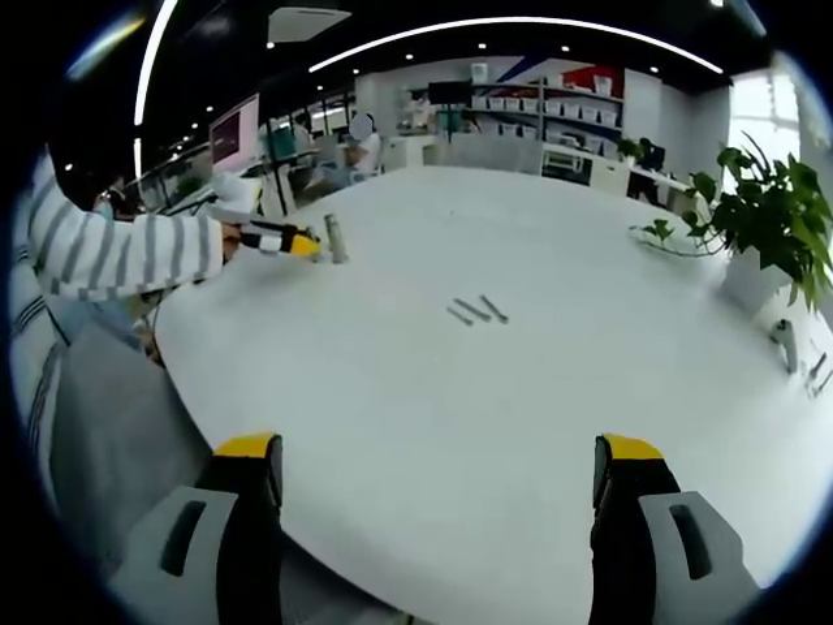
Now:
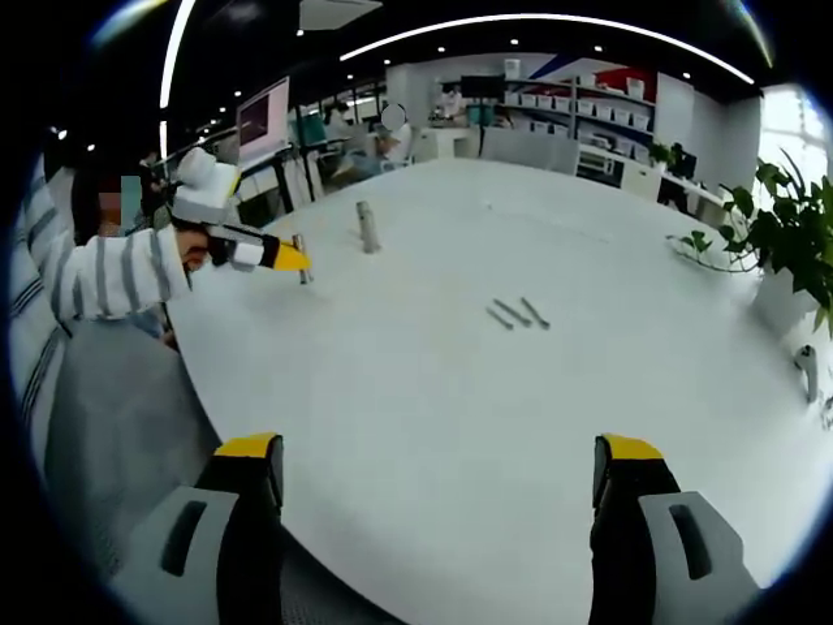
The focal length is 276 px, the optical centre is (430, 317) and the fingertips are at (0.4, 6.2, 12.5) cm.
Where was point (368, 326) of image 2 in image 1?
[340, 330]
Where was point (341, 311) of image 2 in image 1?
[315, 320]
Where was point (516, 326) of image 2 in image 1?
[476, 322]
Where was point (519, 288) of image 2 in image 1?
[482, 286]
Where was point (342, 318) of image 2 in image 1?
[316, 324]
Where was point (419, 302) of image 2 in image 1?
[386, 306]
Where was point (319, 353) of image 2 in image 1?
[296, 357]
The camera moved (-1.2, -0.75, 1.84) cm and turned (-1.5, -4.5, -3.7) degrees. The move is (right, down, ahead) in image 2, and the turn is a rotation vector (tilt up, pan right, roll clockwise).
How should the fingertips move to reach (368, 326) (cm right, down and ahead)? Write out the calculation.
In image 1: (340, 330)
Lens distortion: small
With the camera's turn undone = (340, 330) rotated by (1.5, 4.5, 3.7) degrees = (363, 318)
Parallax in y = 318 − 326 = -8 px, too small to triangulate
Estimated depth ≈ 28.4 cm
Right of the camera = (x − centre x) × depth ÷ focal length = (368 − 430) × 28.4 ÷ 276 = -6.4 cm
Down from the camera = (y − centre y) × depth ÷ focal length = (326 − 317) × 28.4 ÷ 276 = 0.9 cm
From the fingertips = (right, down, depth) − fingertips = (-6.4, 0.9, 28.4) − (0.4, 6.2, 12.5) = (-6.8, -5.3, 15.9) cm
Between the fingers? no
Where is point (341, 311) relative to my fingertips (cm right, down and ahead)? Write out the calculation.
In image 1: (315, 320)
Lens distortion: small
With the camera's turn undone = (315, 320) rotated by (1.5, 4.5, 3.7) degrees = (340, 306)
Parallax in y = 306 − 311 = -5 px, too small to triangulate
Estimated depth ≈ 30.5 cm
Right of the camera ≈ -10.2 cm
Down from the camera ≈ -0.7 cm
From the fingertips = (right, down, depth) − fingertips = (-10.2, -0.7, 30.5) − (0.4, 6.2, 12.5) = (-10.6, -6.9, 18.0) cm
Between the fingers? no
